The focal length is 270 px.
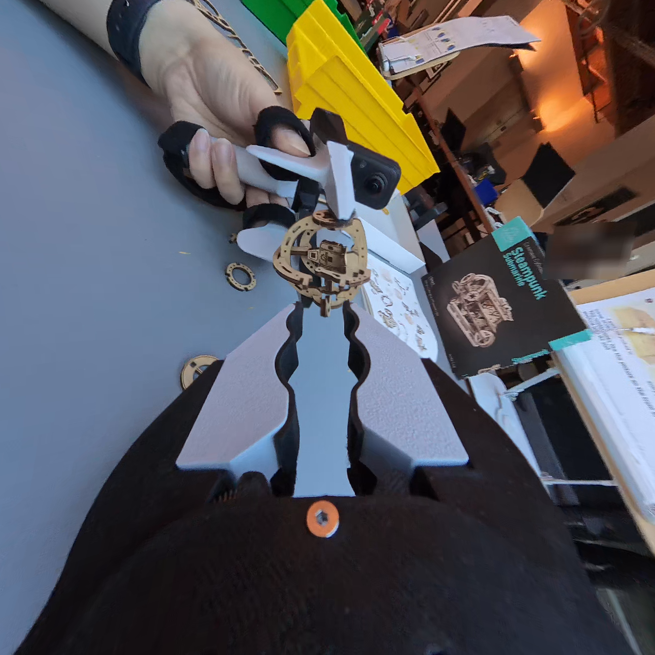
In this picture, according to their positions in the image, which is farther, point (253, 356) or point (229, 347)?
point (229, 347)

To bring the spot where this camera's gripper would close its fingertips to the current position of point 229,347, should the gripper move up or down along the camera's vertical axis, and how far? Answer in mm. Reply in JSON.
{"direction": "down", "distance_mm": 28}

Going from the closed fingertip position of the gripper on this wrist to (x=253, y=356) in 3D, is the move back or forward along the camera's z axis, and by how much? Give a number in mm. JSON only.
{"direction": "back", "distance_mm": 57}

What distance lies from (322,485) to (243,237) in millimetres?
188

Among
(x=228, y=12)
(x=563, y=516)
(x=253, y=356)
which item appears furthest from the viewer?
(x=563, y=516)

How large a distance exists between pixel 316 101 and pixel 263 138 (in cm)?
32.8

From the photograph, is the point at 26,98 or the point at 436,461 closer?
the point at 436,461

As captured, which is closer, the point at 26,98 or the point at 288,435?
the point at 288,435

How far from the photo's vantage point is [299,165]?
0.15m

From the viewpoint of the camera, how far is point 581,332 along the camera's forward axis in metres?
0.32

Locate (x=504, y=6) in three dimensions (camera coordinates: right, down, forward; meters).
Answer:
(3.189, -5.802, 4.964)

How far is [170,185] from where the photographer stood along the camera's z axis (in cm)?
22.1

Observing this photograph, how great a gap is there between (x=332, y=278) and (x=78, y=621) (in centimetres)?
12.9

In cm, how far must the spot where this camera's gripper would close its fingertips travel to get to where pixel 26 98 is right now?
23.1

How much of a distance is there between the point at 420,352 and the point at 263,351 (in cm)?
31.1

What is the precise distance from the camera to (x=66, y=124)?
0.18m

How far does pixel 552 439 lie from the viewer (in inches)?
41.38

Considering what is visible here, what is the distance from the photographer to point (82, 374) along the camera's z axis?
0.448 feet

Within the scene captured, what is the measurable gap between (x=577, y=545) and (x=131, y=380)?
186.6 cm

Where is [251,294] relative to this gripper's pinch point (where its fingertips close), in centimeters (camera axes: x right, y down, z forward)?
(-6.2, -1.4, 7.7)

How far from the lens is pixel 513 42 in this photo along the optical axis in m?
0.82

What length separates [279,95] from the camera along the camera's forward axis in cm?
43.8

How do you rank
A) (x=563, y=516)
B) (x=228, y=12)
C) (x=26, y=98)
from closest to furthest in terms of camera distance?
(x=26, y=98) → (x=228, y=12) → (x=563, y=516)

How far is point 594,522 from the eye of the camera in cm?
96.8

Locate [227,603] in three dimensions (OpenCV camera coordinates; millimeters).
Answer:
(-15, 41, 41)

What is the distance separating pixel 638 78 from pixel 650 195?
3210mm

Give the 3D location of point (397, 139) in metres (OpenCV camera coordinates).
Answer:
(0.121, -0.323, 0.471)
